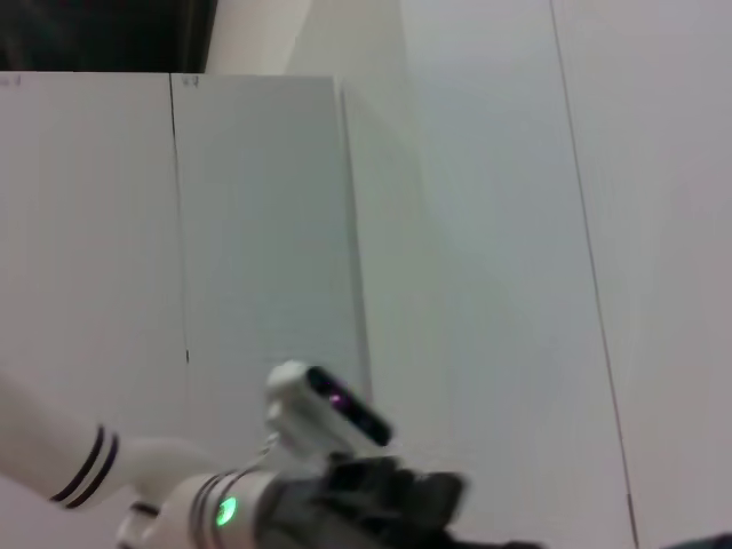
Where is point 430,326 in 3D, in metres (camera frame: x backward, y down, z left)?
(-1.130, 0.080, -0.093)

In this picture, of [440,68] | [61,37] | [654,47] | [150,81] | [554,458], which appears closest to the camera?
[654,47]

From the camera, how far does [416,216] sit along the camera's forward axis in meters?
1.167

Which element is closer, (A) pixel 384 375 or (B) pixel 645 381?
(B) pixel 645 381

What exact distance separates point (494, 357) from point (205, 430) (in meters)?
0.672

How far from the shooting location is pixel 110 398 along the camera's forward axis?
1320 millimetres

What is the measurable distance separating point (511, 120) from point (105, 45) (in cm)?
342.9

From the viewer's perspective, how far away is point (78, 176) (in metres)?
1.368

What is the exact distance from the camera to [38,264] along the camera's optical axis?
4.336 ft

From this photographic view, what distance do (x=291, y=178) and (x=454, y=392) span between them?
2.142 feet

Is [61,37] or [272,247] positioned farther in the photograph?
[61,37]

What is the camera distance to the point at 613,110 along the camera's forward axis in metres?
0.711

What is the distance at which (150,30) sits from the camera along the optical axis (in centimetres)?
375.9

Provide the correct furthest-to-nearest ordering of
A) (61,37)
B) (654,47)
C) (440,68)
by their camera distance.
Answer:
(61,37)
(440,68)
(654,47)

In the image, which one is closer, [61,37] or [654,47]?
[654,47]

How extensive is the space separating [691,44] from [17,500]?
1267 mm

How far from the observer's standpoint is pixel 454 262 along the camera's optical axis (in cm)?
104.2

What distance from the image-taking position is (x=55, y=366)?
1.300 metres

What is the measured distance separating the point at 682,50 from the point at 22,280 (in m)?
1.176

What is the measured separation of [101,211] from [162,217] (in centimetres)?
11.5

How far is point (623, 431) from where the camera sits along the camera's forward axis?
0.715 meters

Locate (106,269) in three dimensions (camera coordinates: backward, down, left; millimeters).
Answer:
(-1355, -16, 519)

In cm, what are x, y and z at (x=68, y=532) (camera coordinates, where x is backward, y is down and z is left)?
(-127.0, 46.3, 55.5)
